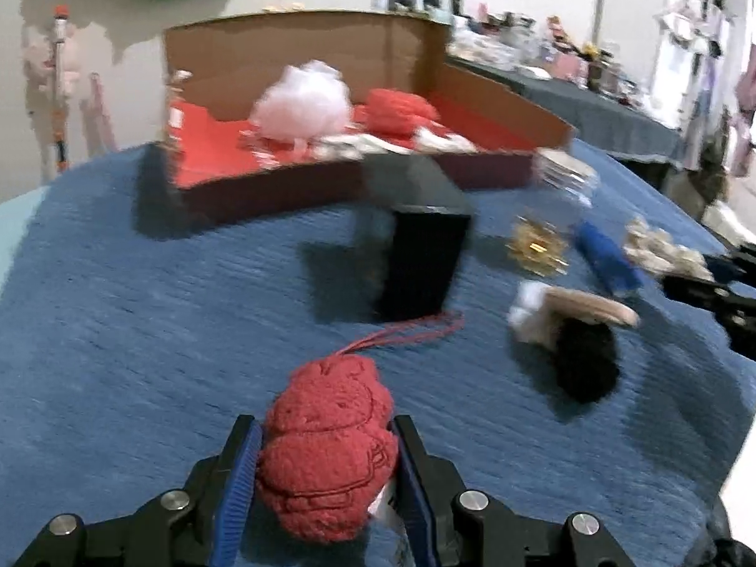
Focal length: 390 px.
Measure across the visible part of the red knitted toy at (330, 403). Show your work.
Actual size ≈ 3.4 cm
Edge pixels: (290, 385), (391, 432)
Size in the image = √((391 − 290)² + (432 − 385)²) = 111 px
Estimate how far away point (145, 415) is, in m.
0.15
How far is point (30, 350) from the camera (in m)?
0.18
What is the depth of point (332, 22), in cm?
36.5
